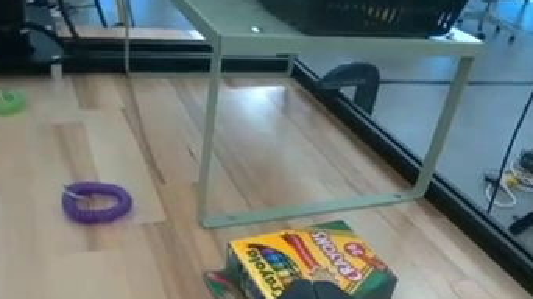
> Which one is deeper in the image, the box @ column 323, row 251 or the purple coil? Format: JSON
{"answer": "purple coil"}
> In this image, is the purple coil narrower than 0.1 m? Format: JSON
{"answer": true}
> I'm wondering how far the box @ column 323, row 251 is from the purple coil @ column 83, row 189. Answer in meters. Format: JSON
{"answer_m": 0.204}
